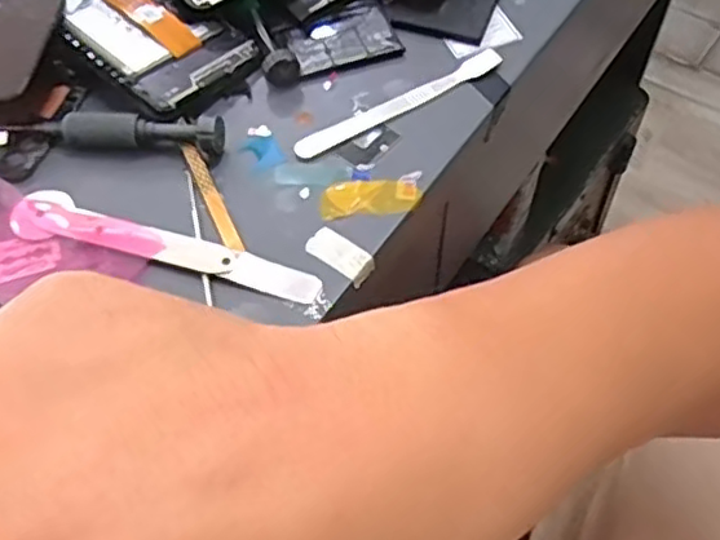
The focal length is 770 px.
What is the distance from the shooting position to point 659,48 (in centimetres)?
142.8

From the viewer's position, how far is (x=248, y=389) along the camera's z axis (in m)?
0.15

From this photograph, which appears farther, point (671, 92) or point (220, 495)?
point (671, 92)

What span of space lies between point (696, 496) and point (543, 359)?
34.8 centimetres

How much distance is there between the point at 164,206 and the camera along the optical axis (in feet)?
1.15

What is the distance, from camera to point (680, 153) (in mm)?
1342

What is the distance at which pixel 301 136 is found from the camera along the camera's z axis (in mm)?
376

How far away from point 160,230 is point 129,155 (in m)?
0.05

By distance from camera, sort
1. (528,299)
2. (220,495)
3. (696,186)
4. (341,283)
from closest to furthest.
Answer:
(220,495) → (528,299) → (341,283) → (696,186)

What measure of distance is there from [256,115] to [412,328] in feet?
0.78

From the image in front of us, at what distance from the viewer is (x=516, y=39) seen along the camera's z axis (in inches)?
16.18

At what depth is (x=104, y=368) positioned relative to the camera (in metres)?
0.15

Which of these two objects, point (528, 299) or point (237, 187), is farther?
point (237, 187)

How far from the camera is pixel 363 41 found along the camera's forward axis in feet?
1.33

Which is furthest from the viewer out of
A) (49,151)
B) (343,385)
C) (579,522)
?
(579,522)

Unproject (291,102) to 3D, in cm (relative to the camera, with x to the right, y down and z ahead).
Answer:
(-3.5, -8.5, 39.0)

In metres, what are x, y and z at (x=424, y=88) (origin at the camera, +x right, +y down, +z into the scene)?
(0.033, -0.093, 0.393)

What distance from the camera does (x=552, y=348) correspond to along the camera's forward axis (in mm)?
182

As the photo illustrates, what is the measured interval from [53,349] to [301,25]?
302 millimetres

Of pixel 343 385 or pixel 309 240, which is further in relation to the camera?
pixel 309 240

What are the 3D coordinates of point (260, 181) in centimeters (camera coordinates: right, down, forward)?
(-4.6, -4.1, 36.1)

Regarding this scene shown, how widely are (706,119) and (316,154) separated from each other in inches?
47.92

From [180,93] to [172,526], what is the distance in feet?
0.91
